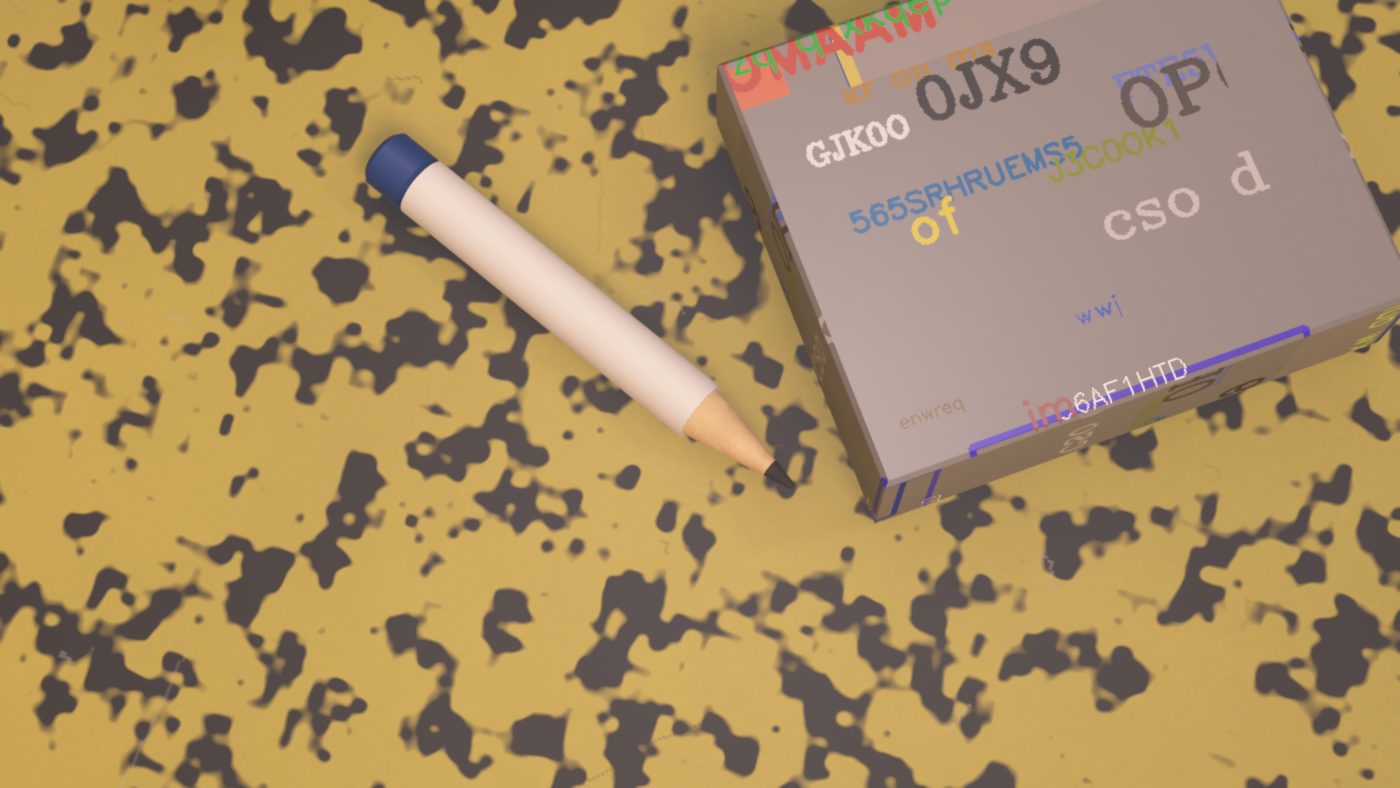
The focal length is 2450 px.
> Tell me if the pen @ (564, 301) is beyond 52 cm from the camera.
No
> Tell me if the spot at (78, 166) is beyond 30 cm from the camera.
Yes
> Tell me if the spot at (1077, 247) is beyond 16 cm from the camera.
Yes
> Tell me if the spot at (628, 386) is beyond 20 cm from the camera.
Yes
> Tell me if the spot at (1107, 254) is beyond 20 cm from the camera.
Yes
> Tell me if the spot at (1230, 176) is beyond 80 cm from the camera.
No
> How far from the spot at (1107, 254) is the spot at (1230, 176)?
About 2.4 cm
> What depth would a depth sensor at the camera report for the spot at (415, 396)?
About 40.1 cm
